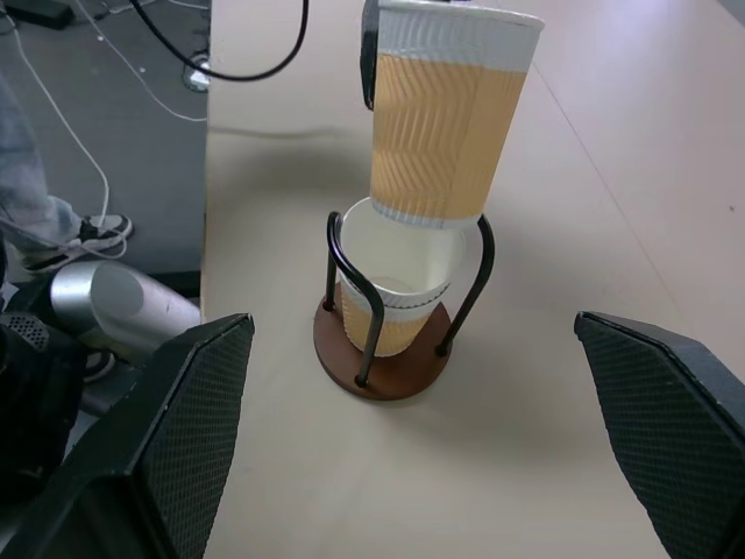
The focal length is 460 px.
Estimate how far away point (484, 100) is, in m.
0.17
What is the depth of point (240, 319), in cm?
9.7
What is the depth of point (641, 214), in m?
0.45
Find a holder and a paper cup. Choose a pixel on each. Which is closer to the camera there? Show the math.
Holder: at (397, 377), depth ~ 32.3 cm
Paper cup: at (454, 63), depth ~ 16.3 cm
Compare the depths: 16.3 < 32.3
Closer: paper cup
